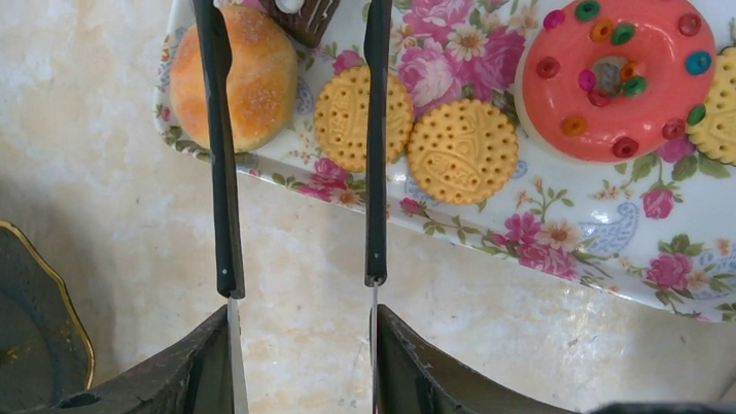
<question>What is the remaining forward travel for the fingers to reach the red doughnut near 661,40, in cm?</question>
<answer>around 8.1cm</answer>
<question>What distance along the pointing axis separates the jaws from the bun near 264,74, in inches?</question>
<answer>around 4.2in</answer>
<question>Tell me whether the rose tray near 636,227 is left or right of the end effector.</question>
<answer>right</answer>
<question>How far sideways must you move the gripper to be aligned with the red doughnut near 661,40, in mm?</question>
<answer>right by 129mm</answer>
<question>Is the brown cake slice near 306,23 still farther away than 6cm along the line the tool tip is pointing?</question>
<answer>yes</answer>
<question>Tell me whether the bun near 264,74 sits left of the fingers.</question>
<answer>yes</answer>
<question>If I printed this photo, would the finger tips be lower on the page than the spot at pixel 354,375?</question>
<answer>no</answer>
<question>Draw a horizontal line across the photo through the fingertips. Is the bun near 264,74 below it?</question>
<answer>no</answer>
